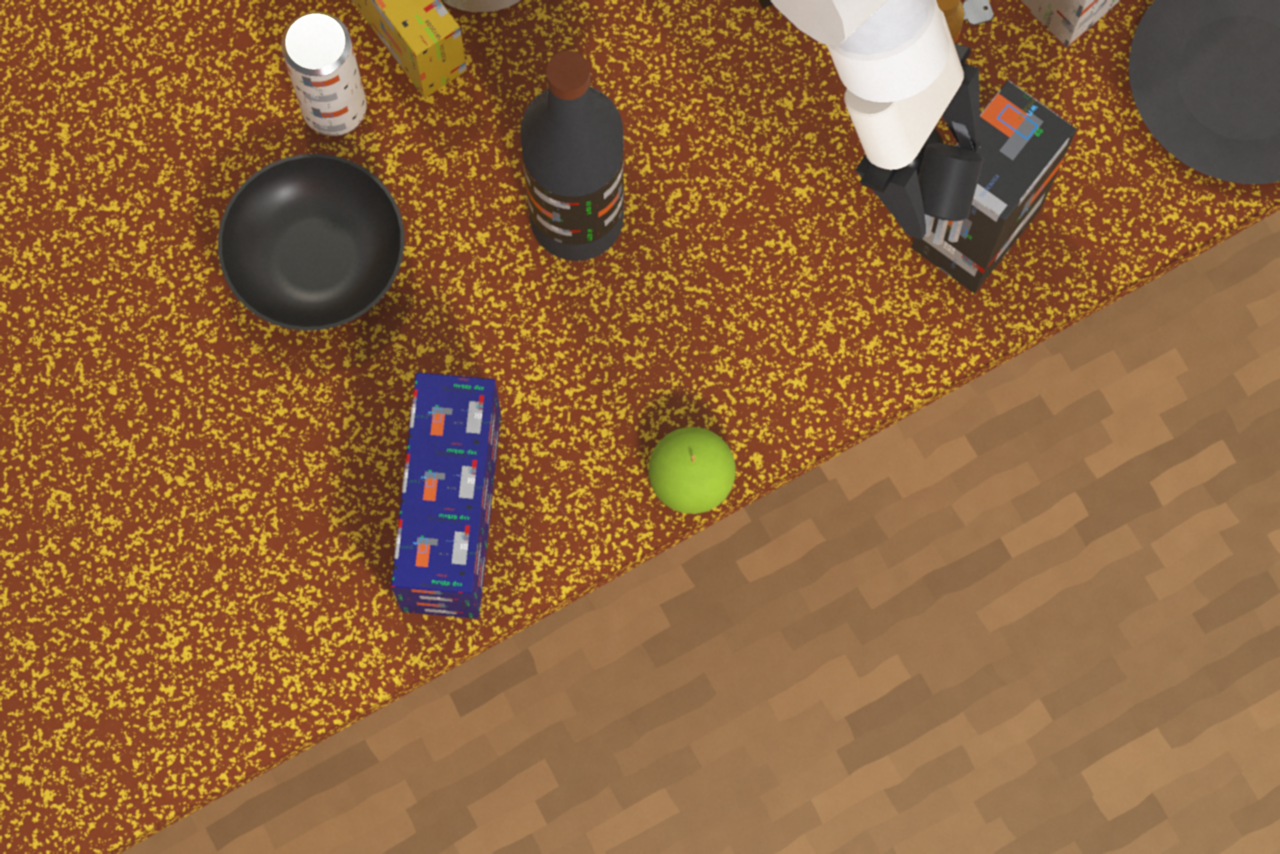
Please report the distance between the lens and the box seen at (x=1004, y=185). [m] 1.94m.
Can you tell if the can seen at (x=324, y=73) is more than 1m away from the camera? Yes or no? Yes.
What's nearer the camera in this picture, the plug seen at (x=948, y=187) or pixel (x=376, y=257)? The plug seen at (x=948, y=187).
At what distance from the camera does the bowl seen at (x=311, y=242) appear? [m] 2.10m.
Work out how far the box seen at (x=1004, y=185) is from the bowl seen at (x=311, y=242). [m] 0.56m.
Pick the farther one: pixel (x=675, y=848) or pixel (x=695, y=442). Pixel (x=675, y=848).
